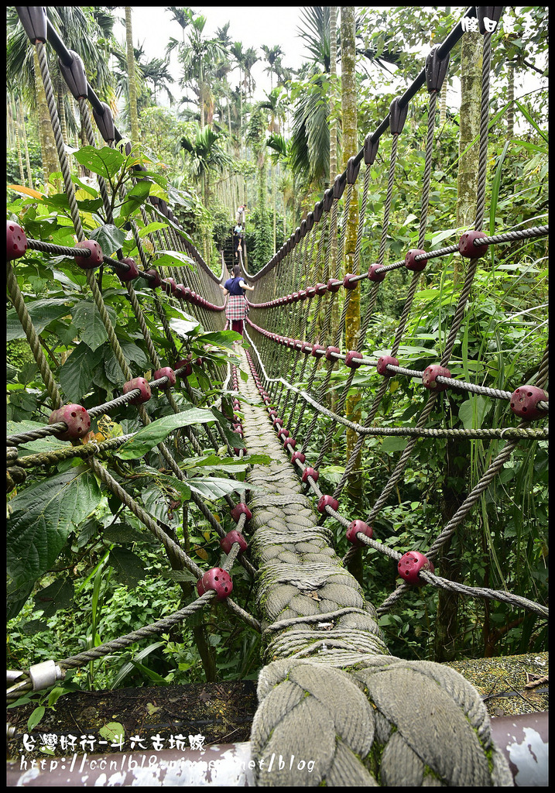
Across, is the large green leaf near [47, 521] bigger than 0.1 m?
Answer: Yes
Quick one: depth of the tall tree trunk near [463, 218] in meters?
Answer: 2.95 m
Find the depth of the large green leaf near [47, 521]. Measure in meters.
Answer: 1.21 m
